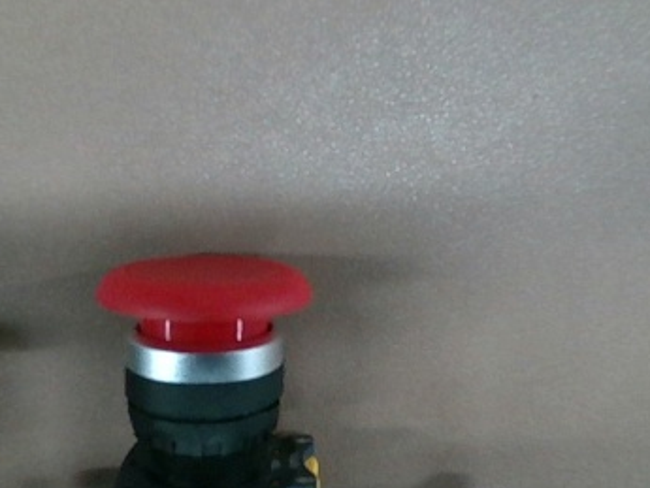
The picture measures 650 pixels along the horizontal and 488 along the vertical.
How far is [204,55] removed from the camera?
6.00 inches

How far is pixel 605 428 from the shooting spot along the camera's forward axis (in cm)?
16.4

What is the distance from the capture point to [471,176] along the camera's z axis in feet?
0.518

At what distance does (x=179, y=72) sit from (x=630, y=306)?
4.34 inches

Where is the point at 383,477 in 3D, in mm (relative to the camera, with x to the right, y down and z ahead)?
(13, 52, 163)

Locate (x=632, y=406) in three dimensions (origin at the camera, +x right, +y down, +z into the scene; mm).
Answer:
(69, 36, 164)

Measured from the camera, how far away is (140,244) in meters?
0.155

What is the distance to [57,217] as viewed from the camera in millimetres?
153

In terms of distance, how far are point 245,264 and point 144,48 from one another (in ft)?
0.165

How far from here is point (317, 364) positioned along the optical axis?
0.160 m

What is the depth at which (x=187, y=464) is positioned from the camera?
5.40 inches

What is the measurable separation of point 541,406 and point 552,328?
0.057 ft

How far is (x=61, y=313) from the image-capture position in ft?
0.510

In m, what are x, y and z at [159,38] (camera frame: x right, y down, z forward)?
(-0.035, -0.043, 0.151)

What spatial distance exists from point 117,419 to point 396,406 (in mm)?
61

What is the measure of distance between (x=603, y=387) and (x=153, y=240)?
0.342 ft

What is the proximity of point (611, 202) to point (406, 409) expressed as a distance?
64 millimetres

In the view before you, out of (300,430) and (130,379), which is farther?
(300,430)

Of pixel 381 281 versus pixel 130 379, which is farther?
pixel 381 281

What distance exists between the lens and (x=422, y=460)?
0.163 metres
